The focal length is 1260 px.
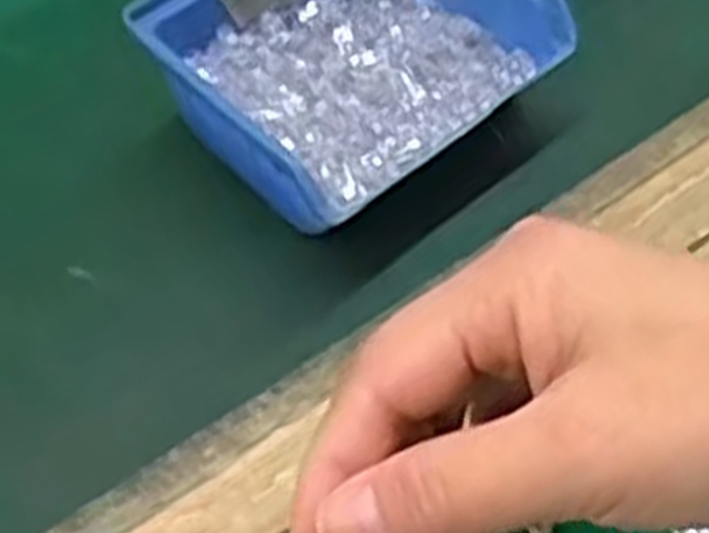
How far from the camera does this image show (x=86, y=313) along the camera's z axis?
1.283ft

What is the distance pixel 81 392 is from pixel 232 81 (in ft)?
0.34

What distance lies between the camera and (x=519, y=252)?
252 mm

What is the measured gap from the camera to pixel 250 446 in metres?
0.34

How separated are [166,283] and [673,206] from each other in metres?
0.16

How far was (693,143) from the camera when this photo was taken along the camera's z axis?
38.7cm

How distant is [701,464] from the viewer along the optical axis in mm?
226

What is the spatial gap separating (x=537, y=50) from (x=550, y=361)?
6.52 inches

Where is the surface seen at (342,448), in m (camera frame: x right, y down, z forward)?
(-0.002, 0.038, 0.263)

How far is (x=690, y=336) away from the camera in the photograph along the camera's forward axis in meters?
0.23

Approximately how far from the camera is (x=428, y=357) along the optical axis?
257 millimetres

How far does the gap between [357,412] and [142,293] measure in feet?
0.49

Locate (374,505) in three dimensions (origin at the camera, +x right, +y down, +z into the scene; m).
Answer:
(0.004, 0.048, 0.252)

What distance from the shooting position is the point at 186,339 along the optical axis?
0.39 m

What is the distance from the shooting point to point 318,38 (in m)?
0.42

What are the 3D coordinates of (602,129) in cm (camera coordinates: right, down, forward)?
(8.0, -4.4, 40.2)

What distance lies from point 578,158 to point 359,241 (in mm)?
74
